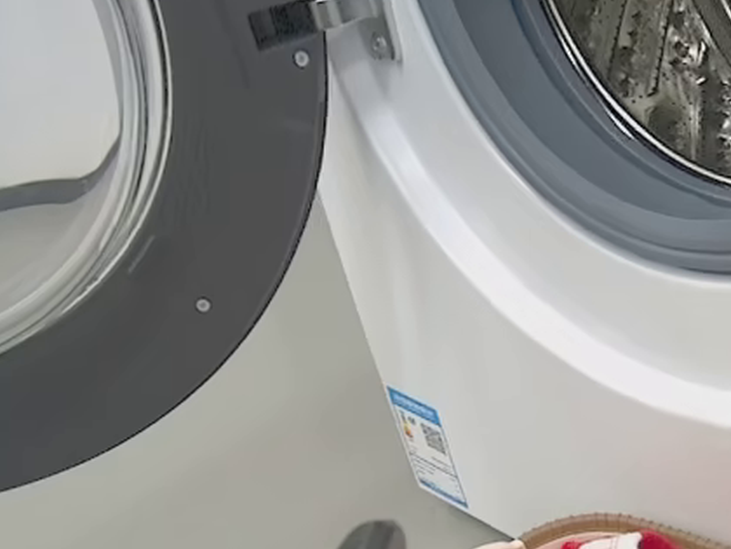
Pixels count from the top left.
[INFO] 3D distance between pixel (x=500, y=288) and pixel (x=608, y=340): 8cm.
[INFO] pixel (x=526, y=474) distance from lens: 64cm.
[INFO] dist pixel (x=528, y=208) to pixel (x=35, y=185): 27cm.
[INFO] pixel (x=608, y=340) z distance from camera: 52cm.
